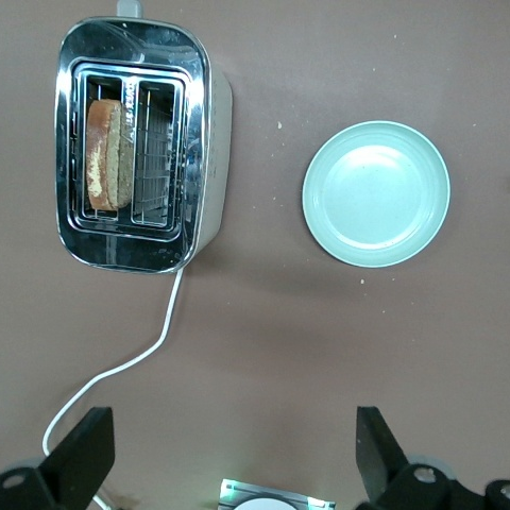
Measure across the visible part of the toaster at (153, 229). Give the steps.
Actual size ≈ 19.3 cm
Opposite edges: (57, 226), (217, 232)
Apparent size = √((217 − 57)² + (232 − 226)²) = 160 px
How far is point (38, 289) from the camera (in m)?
0.641
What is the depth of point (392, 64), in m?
0.544
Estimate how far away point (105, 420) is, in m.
0.143
